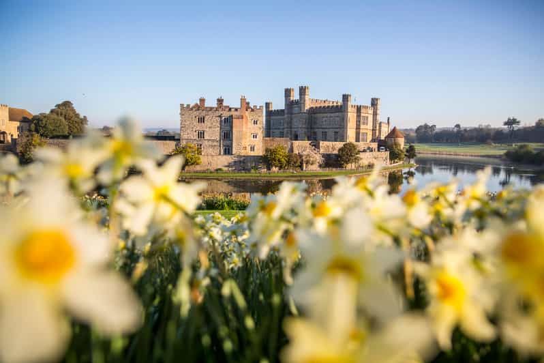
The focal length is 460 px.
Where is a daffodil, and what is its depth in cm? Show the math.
Pixel: (457, 297)
Edges: (440, 251), (474, 338)
Apparent size = sqrt((474 - 440)^2 + (338 - 251)^2) = 93 px
True size ≈ 6.5 cm
Distance from the camera = focal length * true size / apparent size = 460 * 6.5 / 93 = 32.2 cm
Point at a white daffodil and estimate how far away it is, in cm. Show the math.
Pixel: (349, 264)
Edges: (297, 239), (399, 298)
Apparent size = sqrt((399 - 297)^2 + (298 - 239)^2) = 118 px
True size ≈ 8.1 cm
Distance from the camera = focal length * true size / apparent size = 460 * 8.1 / 118 = 31.6 cm
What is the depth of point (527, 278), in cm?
32.0
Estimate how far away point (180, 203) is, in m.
0.33
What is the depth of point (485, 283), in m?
0.32
